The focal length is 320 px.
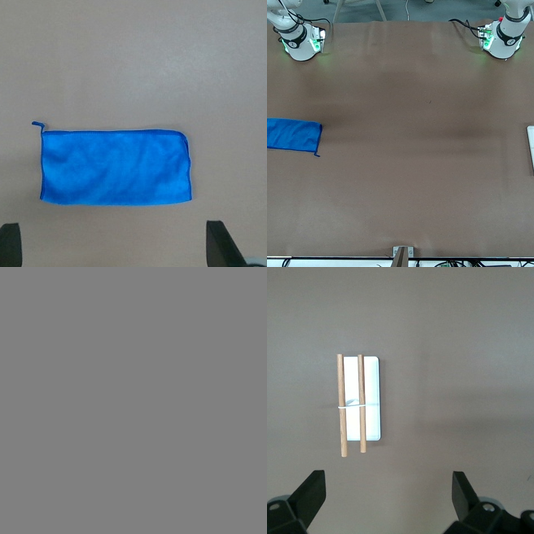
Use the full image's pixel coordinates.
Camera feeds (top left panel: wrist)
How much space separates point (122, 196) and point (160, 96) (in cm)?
21.1

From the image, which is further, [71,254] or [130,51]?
[71,254]

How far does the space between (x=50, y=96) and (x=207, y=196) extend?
1.206 feet

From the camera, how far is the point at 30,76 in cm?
60.7

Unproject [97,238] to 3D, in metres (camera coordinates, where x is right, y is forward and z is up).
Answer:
(-0.073, 0.648, -0.210)

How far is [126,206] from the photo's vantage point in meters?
0.64

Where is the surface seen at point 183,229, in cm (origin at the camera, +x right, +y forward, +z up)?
(10.0, 64.5, -19.3)

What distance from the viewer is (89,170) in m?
0.63

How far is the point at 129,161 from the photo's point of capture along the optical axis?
62.3 cm

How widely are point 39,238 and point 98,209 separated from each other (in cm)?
13.4

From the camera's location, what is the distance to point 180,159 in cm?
62.1

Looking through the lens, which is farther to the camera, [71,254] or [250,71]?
[71,254]

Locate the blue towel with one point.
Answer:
(115, 168)

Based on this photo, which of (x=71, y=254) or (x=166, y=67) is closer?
(x=166, y=67)

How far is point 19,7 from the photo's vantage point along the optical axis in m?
0.59

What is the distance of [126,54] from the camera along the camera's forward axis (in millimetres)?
600

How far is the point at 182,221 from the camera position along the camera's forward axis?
643 millimetres

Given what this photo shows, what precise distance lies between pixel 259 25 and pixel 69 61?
372 mm
